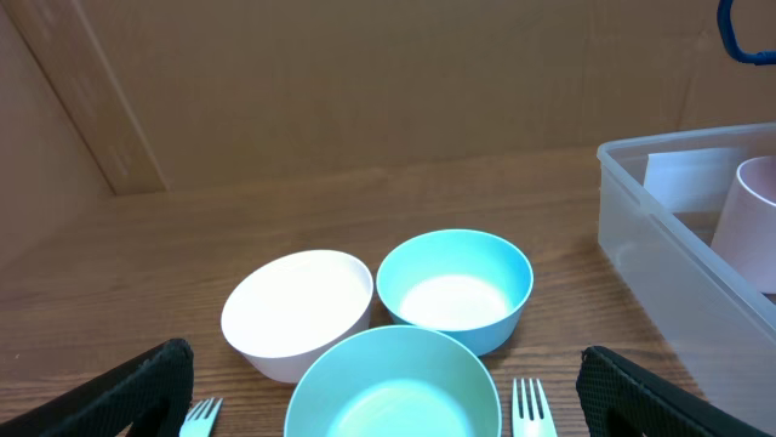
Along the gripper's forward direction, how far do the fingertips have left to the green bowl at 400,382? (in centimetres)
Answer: 12.5
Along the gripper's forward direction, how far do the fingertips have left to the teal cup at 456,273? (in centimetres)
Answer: 24.0
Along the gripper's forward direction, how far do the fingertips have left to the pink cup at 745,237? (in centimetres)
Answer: 19.1
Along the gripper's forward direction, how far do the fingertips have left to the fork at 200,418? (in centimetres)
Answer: 11.1
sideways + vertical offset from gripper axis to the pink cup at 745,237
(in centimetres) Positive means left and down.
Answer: (-27.2, 7.0)
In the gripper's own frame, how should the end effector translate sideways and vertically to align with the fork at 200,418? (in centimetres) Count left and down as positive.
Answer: (13.0, 17.0)
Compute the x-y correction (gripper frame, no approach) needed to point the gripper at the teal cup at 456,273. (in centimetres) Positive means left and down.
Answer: (-6.3, 13.6)
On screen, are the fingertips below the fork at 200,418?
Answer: no
